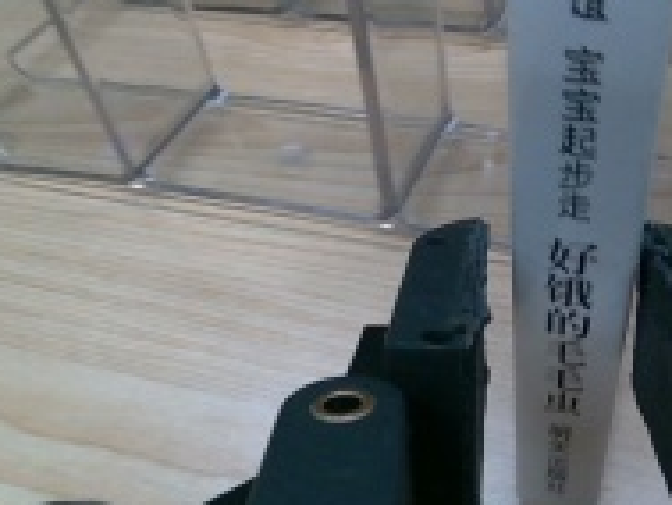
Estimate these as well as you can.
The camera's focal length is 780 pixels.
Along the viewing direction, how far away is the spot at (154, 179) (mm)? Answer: 242
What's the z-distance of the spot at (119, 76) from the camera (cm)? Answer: 22.3
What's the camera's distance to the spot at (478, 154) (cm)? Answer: 22.3
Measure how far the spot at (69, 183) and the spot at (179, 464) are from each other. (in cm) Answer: 11.4
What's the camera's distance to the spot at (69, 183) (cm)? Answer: 25.6
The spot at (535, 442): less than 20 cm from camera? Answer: yep
